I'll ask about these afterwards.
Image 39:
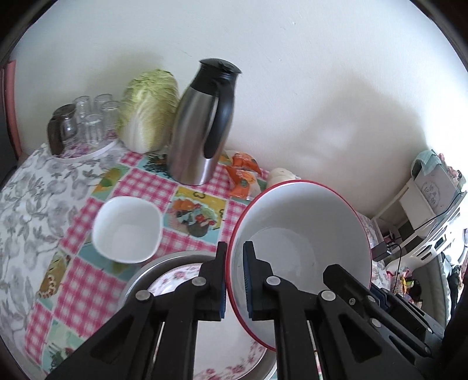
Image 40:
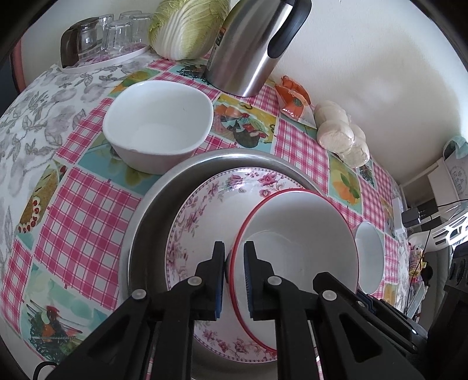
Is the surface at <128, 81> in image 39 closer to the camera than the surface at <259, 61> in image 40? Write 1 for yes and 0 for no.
0
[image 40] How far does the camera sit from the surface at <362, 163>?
32.9 cm.
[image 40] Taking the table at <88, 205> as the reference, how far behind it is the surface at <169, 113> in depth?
5.4 cm.
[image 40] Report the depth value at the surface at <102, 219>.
15.0 cm.
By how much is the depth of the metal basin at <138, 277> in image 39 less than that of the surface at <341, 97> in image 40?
20.2 cm.
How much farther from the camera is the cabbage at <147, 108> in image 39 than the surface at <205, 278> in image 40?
21.7 cm.
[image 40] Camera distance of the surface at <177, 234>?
12.6 cm.
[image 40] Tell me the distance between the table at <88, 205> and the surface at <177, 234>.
11.9 cm.
